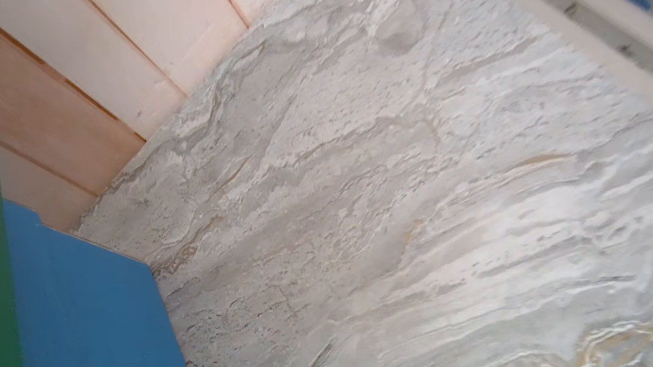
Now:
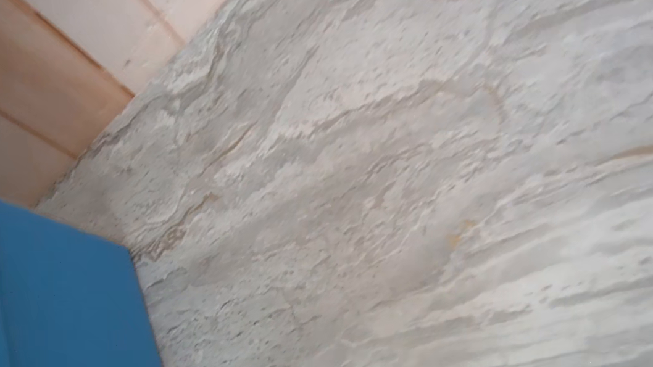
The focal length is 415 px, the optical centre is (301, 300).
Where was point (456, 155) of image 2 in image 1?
[405, 171]
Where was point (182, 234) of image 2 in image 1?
[194, 250]
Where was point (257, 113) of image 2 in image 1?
[250, 149]
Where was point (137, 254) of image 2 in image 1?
[157, 270]
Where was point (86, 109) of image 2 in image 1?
[105, 154]
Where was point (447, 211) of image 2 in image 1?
[401, 214]
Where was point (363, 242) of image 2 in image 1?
[340, 243]
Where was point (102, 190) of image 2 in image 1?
[123, 220]
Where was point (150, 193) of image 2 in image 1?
[165, 220]
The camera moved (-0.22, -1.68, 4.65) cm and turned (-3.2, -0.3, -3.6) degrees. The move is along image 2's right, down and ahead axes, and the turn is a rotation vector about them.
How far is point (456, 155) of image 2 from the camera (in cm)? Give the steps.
Same point in image 1: (405, 171)
Lens distortion: small, but non-square pixels can throw off triangulation
Depth ≈ 16.3 cm
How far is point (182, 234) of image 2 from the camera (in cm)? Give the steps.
Same point in image 1: (194, 250)
Lens distortion: small
With the camera's turn undone = (194, 250) rotated by (3.2, 0.3, 3.6) degrees = (199, 220)
Parallax in x = 199 − 182 = 17 px
Pixels from centre = 199 − 301 = -102 px
Depth = (focal length × move right − pixels from centre × move ahead) ÷ parallax = (415 × (-0.22) − (-102) × 4.65) ÷ 17 = (-91.3 − (-474.3)) ÷ 17 = 383 ÷ 17 = 22.5 cm
